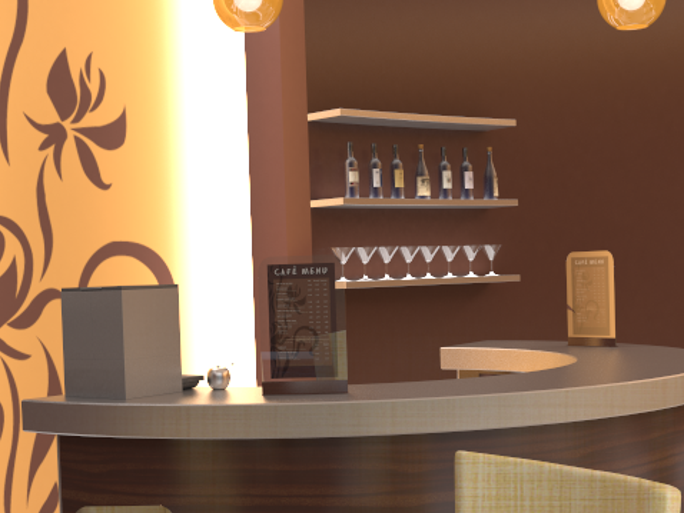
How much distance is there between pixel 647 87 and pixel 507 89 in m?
1.04

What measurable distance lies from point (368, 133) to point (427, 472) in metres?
3.48

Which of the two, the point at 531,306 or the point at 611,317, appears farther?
the point at 531,306

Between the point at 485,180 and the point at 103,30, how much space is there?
225 centimetres

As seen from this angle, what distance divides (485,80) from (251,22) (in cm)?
235

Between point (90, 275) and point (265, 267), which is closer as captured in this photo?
point (265, 267)

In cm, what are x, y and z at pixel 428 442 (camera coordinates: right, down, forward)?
(25, 53, 360)

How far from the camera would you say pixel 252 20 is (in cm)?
533

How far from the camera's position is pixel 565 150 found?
25.1ft

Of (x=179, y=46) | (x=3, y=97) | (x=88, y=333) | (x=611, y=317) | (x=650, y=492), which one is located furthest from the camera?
(x=179, y=46)

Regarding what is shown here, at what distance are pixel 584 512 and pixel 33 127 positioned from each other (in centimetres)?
404

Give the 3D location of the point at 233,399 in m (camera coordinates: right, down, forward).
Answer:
(-0.32, 0.42, 3.68)

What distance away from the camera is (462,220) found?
285 inches

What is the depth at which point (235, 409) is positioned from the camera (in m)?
3.55

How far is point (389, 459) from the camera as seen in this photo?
141 inches

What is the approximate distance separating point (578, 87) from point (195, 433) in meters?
4.76

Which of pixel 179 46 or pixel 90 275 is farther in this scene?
pixel 179 46

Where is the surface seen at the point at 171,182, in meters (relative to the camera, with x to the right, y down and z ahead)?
(-0.92, -0.40, 6.84)

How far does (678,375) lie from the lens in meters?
4.04

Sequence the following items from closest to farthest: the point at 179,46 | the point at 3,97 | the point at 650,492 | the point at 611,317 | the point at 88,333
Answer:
the point at 650,492 < the point at 88,333 < the point at 611,317 < the point at 3,97 < the point at 179,46

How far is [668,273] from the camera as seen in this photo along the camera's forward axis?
7.95m

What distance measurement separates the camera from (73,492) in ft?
12.6

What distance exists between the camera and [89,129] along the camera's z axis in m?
6.43
